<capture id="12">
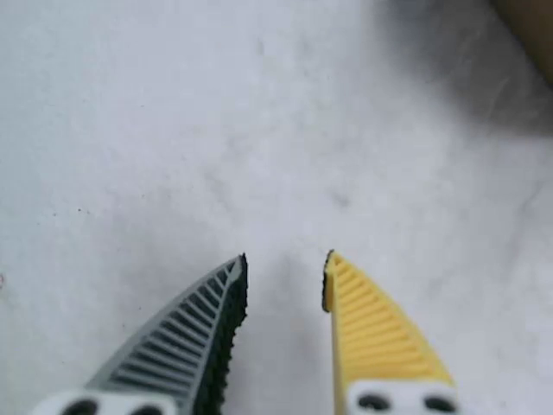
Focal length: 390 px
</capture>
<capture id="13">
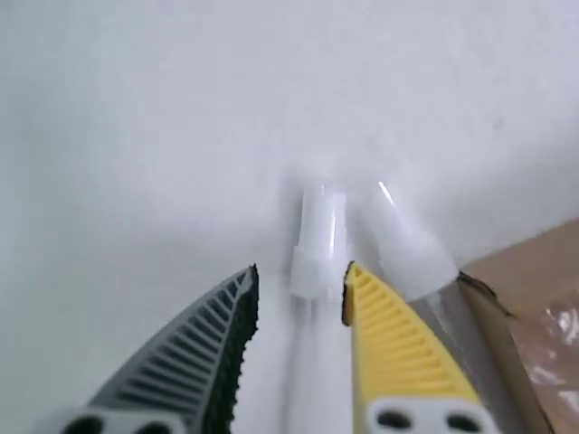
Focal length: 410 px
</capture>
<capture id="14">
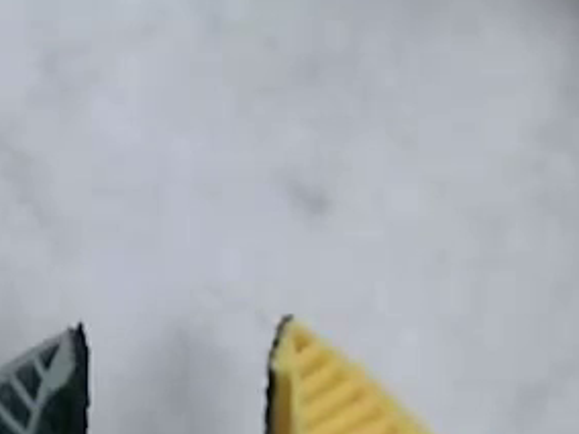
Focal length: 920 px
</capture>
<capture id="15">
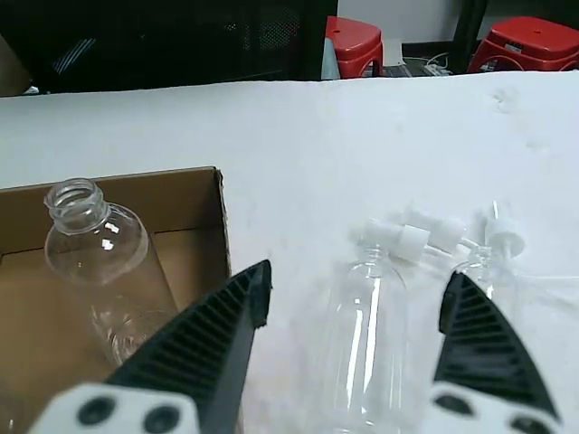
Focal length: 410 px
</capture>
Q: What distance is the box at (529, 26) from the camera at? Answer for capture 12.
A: 15.8 cm
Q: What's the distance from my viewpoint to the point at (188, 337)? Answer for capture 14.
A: 18.8 cm
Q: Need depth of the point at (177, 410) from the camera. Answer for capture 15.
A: 7.2 cm
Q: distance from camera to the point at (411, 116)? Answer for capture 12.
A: 18.0 cm
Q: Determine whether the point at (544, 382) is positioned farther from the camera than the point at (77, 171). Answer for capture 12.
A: no
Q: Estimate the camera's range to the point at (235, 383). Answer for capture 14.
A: 18.3 cm
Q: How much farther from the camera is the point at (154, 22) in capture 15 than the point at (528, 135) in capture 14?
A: 36.2 cm
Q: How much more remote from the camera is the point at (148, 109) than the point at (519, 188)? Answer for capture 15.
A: 8.3 cm
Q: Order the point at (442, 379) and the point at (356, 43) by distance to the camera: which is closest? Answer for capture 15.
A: the point at (442, 379)
